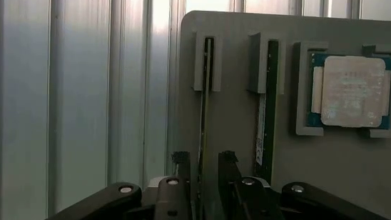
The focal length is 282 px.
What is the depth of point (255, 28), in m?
0.181
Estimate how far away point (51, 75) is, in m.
0.186
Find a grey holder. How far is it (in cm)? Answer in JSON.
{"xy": [237, 142], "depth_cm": 18.1}
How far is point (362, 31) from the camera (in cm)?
18.2
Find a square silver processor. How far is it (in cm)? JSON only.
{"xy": [352, 90], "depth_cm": 16.9}
